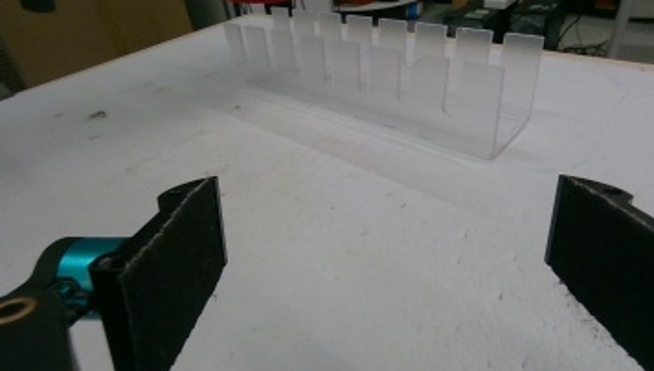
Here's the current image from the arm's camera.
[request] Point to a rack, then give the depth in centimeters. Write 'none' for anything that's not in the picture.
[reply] 386,76, 29.3 cm
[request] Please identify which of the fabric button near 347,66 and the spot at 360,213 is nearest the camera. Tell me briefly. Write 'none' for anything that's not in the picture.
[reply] none
